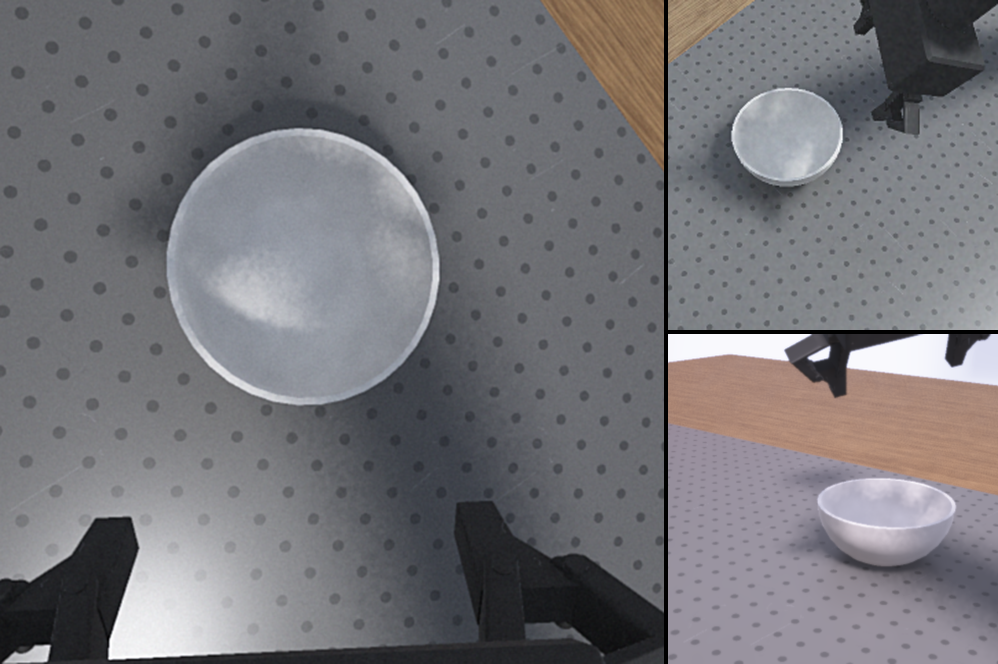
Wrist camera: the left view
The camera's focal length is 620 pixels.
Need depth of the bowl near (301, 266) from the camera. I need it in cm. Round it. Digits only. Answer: 32
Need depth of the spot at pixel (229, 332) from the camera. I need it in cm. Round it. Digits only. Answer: 30
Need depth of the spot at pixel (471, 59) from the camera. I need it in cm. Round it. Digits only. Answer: 34
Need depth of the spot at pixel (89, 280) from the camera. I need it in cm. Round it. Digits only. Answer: 30
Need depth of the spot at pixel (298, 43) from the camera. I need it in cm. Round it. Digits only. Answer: 32
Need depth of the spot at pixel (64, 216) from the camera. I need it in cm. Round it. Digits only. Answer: 30
